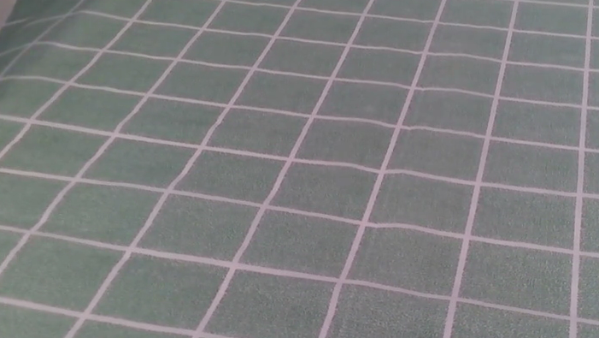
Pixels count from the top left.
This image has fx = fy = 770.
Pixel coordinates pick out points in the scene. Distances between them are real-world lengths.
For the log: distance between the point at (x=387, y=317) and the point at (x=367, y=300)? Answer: 0.011 metres.
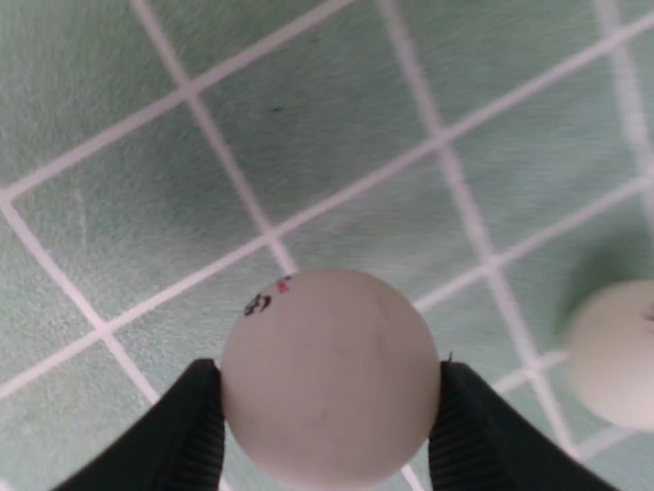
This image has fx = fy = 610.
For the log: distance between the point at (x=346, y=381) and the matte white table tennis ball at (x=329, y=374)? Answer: 0.003 metres.
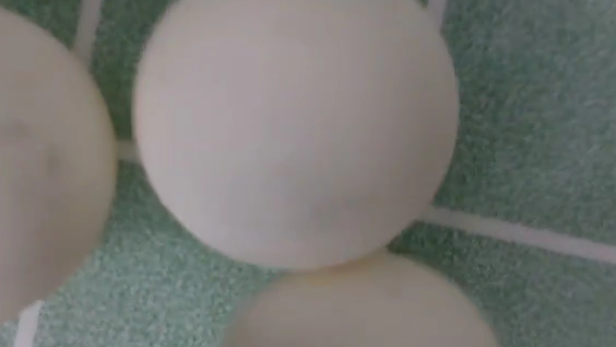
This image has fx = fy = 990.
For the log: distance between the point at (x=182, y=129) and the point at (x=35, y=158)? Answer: 0.016 metres.
